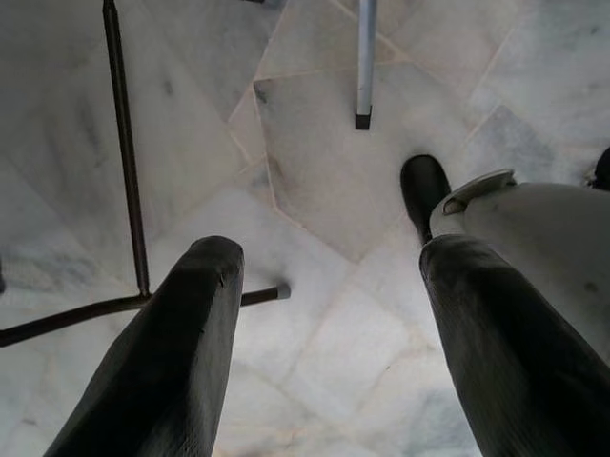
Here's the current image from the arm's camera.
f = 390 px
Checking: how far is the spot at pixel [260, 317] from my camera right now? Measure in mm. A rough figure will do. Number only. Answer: 704
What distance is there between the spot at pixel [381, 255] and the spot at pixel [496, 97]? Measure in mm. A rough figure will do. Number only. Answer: 297
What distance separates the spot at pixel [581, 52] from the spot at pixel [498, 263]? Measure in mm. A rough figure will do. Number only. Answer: 638
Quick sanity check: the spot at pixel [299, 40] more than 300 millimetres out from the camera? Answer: Yes.
